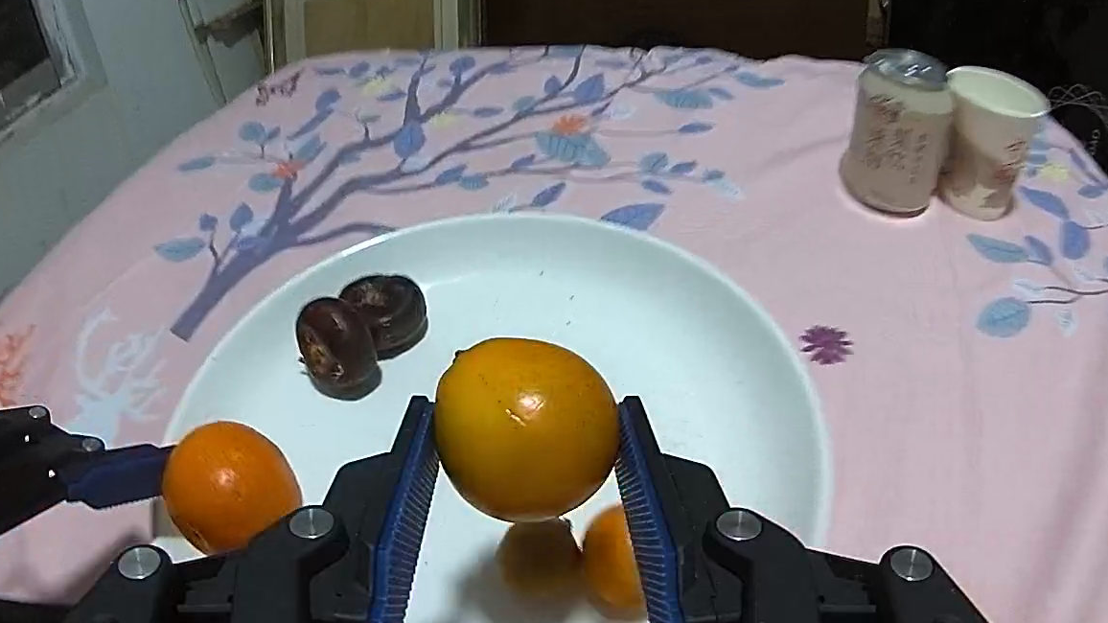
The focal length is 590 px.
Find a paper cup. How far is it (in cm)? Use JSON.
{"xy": [1001, 110], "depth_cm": 25.7}
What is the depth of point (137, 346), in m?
0.303
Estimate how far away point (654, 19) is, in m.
1.156
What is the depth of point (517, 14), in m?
1.243
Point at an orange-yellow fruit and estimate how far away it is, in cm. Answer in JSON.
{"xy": [526, 426], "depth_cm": 10.6}
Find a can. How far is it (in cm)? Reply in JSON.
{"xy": [899, 140], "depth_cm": 29.1}
